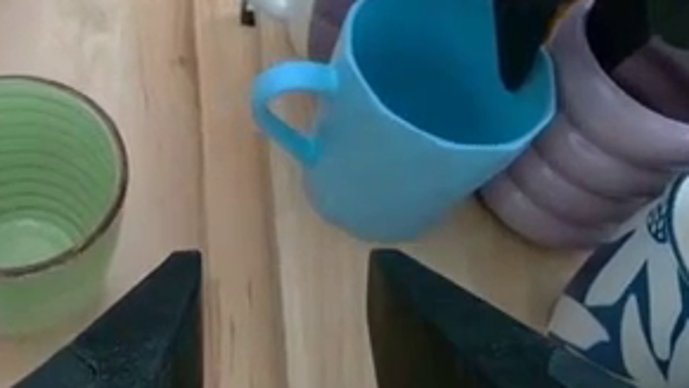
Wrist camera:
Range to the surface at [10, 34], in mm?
425 mm
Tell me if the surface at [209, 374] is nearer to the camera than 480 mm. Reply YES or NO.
YES
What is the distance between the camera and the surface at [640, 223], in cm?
31.5 cm
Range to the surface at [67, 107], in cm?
30.1 cm
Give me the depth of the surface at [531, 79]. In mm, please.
328 mm
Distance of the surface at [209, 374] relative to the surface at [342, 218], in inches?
3.8 in
